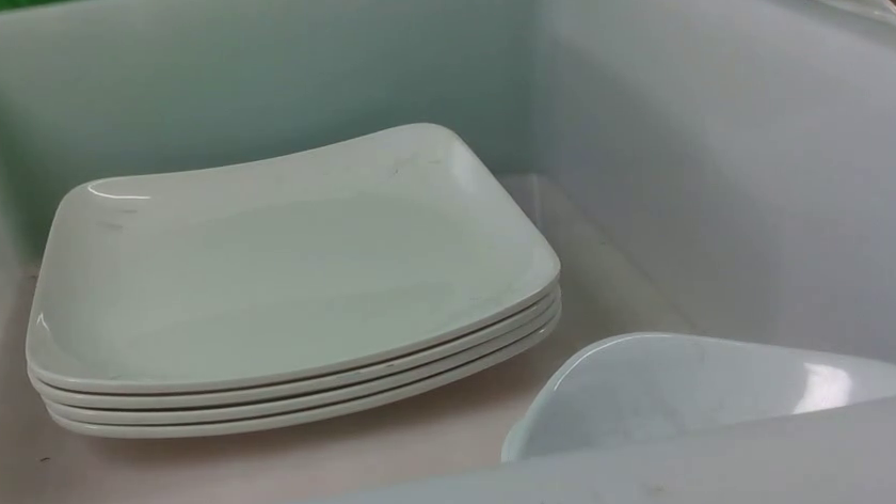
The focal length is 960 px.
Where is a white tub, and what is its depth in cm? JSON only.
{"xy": [745, 143], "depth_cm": 38.0}
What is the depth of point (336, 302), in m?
0.45
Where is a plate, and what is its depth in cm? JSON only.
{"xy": [285, 269], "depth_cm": 48.7}
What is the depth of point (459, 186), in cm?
51.0
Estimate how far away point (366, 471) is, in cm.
37.7
